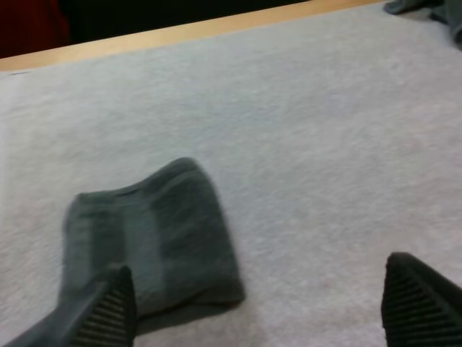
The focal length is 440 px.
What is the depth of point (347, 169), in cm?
43.7
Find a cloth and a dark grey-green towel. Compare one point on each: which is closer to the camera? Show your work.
Cloth: pixel (446, 11), depth: about 59.7 cm
Dark grey-green towel: pixel (159, 225), depth: about 35.6 cm
Compare the depths: 35.6 < 59.7
Closer to the camera: dark grey-green towel
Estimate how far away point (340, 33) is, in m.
0.633
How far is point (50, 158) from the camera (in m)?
0.479
